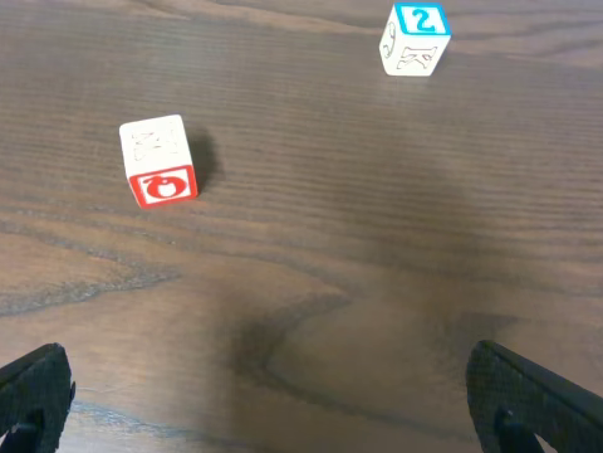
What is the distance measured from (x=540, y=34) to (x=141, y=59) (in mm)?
273

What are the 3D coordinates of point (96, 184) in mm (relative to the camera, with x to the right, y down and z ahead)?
(-106, -22, 201)

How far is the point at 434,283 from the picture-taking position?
0.659 ft

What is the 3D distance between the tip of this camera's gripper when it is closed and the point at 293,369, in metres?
0.084

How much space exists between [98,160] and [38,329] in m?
0.090

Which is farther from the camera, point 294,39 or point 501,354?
point 294,39

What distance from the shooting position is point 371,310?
191mm

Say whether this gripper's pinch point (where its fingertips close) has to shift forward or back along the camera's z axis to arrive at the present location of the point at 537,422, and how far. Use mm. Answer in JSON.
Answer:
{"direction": "back", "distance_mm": 24}

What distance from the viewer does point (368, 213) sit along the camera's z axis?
214mm

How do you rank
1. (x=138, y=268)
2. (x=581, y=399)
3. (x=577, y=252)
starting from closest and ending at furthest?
1. (x=581, y=399)
2. (x=138, y=268)
3. (x=577, y=252)

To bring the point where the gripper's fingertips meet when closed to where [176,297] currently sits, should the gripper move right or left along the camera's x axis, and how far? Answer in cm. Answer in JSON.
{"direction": "left", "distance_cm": 4.8}

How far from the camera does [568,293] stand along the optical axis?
0.208m

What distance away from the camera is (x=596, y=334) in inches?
7.87

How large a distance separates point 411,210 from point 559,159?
0.100 meters

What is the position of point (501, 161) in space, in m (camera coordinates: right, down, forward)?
(0.112, -0.037, 0.241)

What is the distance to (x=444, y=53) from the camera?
27.8 cm

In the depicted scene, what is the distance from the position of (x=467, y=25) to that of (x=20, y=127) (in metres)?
0.296

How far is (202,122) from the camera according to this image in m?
0.227

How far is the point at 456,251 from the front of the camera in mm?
211

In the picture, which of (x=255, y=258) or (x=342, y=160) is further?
(x=342, y=160)

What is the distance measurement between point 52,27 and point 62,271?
173 millimetres

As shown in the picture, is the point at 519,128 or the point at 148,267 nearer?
the point at 148,267

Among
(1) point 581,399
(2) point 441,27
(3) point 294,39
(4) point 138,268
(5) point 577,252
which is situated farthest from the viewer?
(3) point 294,39

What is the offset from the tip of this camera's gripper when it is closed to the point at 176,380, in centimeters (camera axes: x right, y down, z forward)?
(-4.3, 3.0, 7.1)

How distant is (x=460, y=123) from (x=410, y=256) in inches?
3.80

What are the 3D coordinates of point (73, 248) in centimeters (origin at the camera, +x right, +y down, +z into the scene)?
(-10.8, 1.1, 18.4)

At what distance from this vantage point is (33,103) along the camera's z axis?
219 mm
